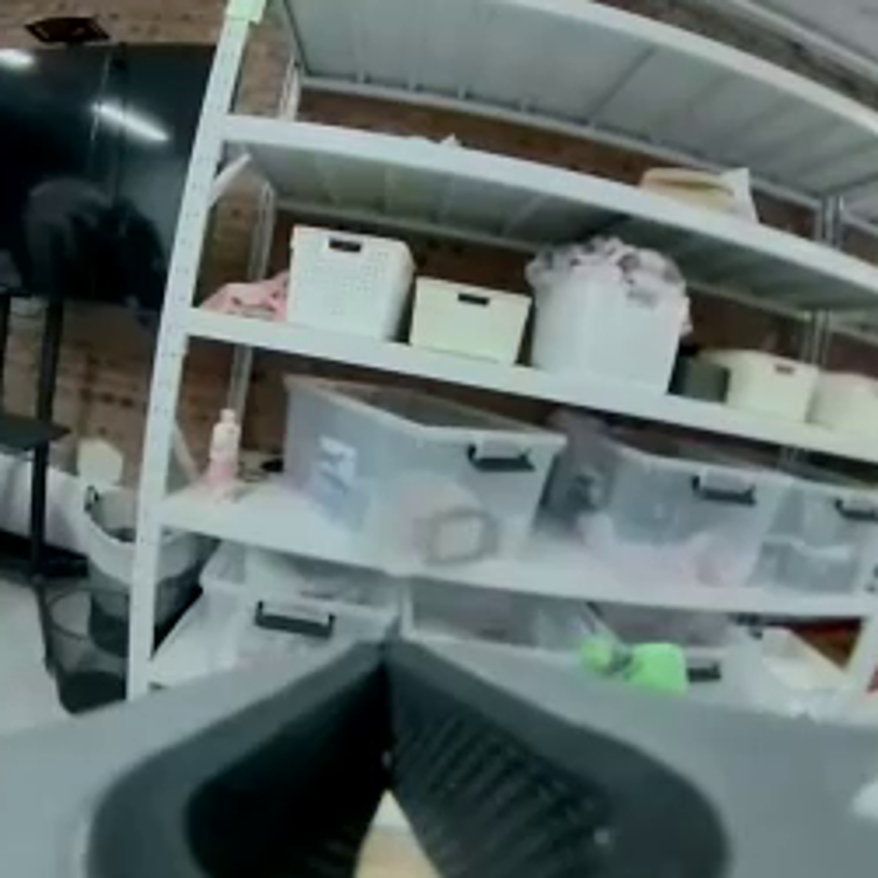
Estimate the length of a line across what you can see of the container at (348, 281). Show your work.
True size ~ 24.5 cm
Opposite edges: (292, 274), (406, 293)
Apparent size = sqrt((406 - 292)**2 + (293 - 274)**2) = 116 px
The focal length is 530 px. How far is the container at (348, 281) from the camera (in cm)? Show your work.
Distance from the camera = focal length * true size / apparent size = 530 * 24.5 / 116 = 111.9 cm
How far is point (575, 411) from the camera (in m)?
1.548
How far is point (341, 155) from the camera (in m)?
1.014
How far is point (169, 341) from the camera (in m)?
1.041
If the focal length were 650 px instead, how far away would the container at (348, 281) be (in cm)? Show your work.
Distance from the camera = focal length * true size / apparent size = 650 * 24.5 / 116 = 137.3 cm
